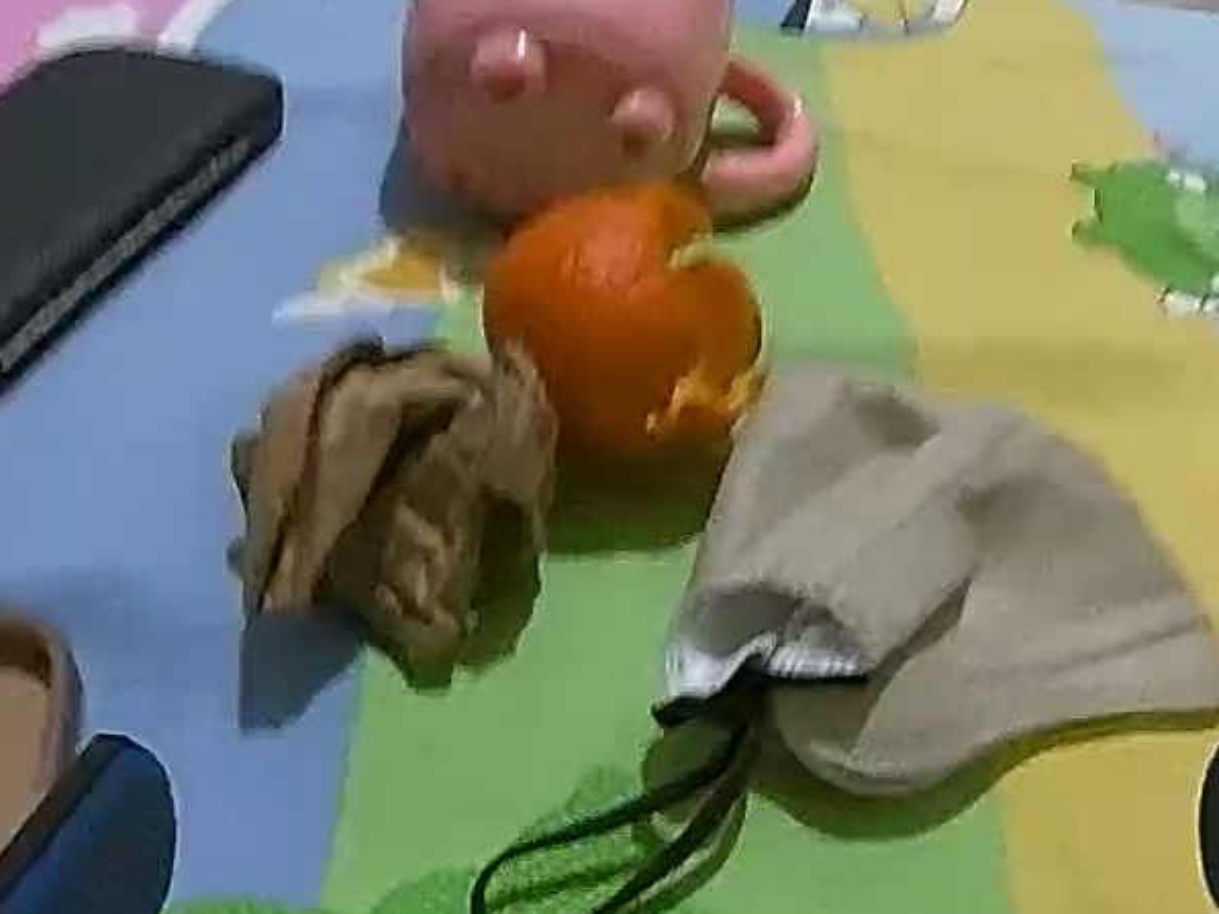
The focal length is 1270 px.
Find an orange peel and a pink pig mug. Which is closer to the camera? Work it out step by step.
Orange peel: pixel (631, 323), depth: about 20.1 cm
Pink pig mug: pixel (580, 58), depth: about 25.4 cm
Comparison: 20.1 < 25.4
Answer: orange peel
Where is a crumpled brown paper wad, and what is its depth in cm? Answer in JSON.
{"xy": [397, 496], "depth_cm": 18.1}
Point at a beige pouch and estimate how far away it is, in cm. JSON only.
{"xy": [928, 608], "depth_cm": 17.7}
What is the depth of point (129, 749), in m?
0.100
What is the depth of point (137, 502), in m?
0.207
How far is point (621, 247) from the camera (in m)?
0.206
